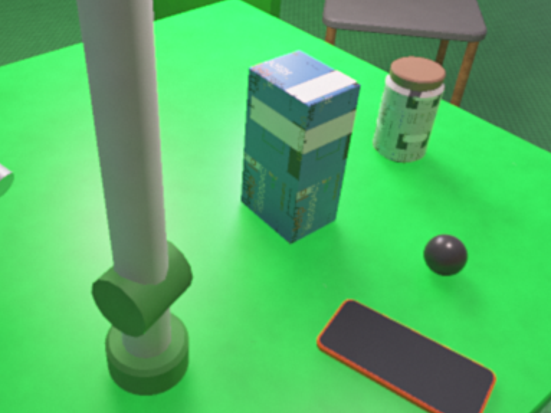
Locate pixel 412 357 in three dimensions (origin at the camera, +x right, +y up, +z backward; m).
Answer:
(0.119, -0.133, -0.569)

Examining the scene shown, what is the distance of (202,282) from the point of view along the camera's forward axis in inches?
24.51

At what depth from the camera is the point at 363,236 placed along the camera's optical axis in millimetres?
696

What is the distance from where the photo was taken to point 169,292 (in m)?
0.467

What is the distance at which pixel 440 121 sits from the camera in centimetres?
89.2

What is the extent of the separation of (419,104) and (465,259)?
0.667ft

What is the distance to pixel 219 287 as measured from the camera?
2.036ft

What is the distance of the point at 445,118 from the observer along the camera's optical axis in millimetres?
899

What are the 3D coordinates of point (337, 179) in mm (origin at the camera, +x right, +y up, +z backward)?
(65, 29, -665)

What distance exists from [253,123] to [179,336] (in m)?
0.234

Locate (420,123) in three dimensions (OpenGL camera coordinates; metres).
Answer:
(0.174, 0.101, -0.764)

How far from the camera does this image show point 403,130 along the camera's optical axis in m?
0.770

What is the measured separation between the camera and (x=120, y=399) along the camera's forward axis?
1.692 feet

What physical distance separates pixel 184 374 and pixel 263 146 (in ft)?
0.797

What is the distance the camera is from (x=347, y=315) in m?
0.598
